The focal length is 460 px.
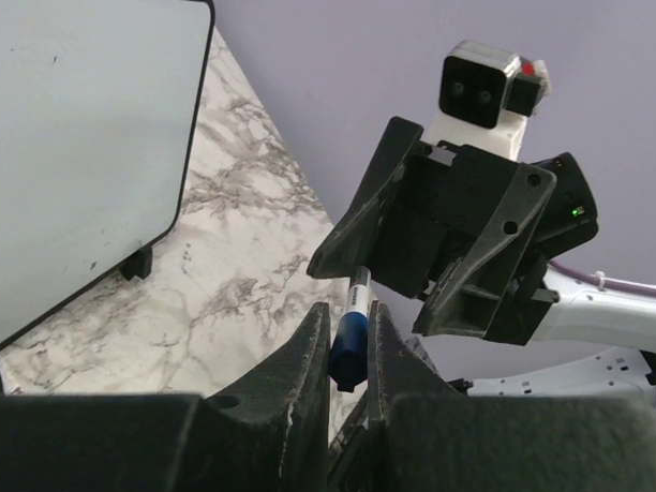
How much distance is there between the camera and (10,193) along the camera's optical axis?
0.255 meters

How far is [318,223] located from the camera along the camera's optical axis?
0.801m

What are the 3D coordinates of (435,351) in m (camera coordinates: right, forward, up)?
(0.207, 0.869, -0.201)

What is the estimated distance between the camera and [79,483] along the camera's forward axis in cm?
3.2

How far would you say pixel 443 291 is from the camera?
0.229 m

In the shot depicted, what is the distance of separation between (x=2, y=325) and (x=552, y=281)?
0.405 metres

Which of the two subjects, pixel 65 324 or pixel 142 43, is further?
pixel 65 324

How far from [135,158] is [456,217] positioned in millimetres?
235

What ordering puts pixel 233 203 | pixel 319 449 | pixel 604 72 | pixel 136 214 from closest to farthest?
1. pixel 319 449
2. pixel 136 214
3. pixel 233 203
4. pixel 604 72

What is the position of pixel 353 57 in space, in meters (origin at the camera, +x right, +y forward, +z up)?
(0.046, 0.819, 0.331)

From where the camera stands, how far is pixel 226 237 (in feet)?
1.891

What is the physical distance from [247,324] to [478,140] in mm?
337

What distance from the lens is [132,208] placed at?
377mm

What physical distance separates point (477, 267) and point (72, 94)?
0.237 metres

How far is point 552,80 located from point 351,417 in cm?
58.6

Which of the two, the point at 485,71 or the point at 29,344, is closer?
the point at 485,71

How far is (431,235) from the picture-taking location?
0.889ft

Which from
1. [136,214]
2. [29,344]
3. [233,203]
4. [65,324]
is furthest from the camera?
[233,203]

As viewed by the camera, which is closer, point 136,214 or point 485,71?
point 485,71

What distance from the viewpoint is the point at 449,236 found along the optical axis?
269 mm

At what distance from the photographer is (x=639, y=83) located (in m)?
0.649

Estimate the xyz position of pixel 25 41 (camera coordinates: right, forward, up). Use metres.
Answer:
(-0.137, 0.226, 0.093)

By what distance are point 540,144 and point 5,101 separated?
70.3 centimetres
